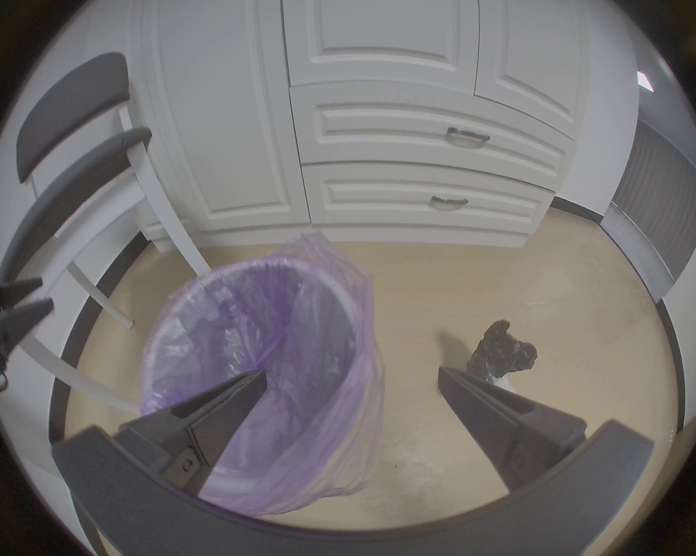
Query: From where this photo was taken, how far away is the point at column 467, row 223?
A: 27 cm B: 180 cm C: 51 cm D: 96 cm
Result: C
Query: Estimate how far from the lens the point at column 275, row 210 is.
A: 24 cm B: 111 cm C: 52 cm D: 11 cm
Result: C
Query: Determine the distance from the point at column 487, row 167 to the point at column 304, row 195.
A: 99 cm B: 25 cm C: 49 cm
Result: C
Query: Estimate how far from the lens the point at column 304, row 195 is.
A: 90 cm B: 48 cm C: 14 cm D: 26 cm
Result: B
